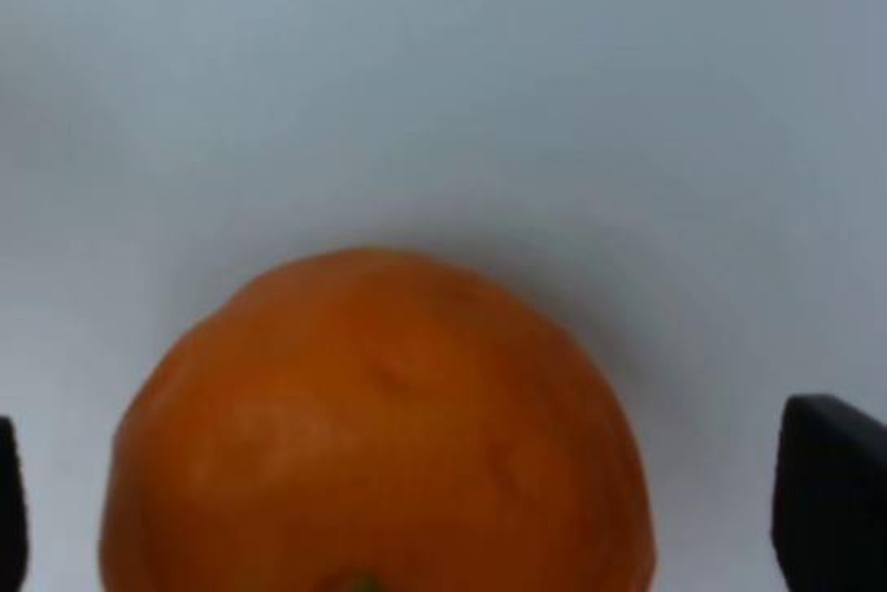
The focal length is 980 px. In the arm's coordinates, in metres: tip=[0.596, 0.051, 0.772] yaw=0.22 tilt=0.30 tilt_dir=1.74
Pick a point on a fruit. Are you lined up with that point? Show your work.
Fruit: at (377, 421)
Where the gripper would land: (401, 460)
Offset right in the picture ~ -0.004 m
Offset up in the picture ~ 0.007 m
Picture right, in the arm's axes = (cos(yaw), sin(yaw)) = (cos(0.22), sin(0.22)) = (0.976, 0.218)
Picture up, in the arm's axes = (-sin(yaw), cos(yaw)) = (-0.218, 0.976)
Move = offset right * picture right + offset up * picture up = -0.004 * (0.976, 0.218) + 0.007 * (-0.218, 0.976) = (-0.005, 0.006) m
New position = tip + move = (0.596, 0.051) + (-0.005, 0.006) = (0.591, 0.057) m
Length of the move = sqrt((-0.005)**2 + 0.006**2) = 0.008 m
Lined up (within 0.02 m)? 0.008 < 0.02, so yes
